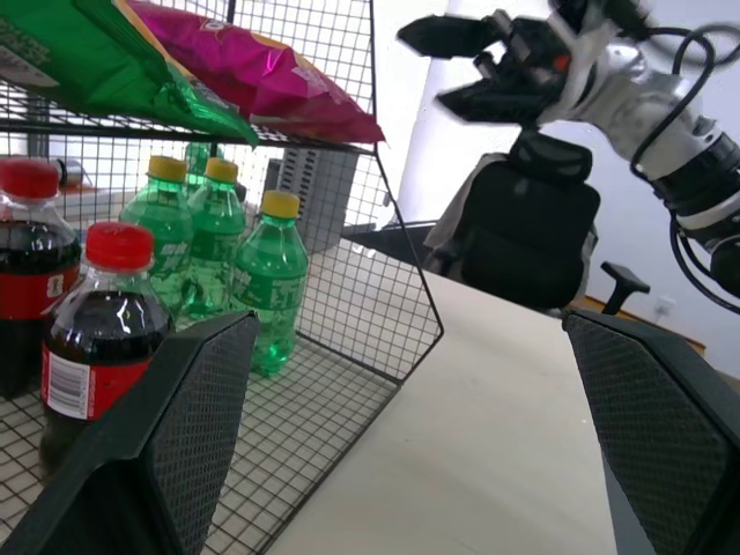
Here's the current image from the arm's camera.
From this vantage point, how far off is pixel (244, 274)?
14.2 inches
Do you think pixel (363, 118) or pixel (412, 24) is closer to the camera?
Pixel (363, 118)
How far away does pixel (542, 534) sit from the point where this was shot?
12.5 inches
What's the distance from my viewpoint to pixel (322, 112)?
10.4 inches
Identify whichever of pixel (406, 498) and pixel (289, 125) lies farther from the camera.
Pixel (406, 498)
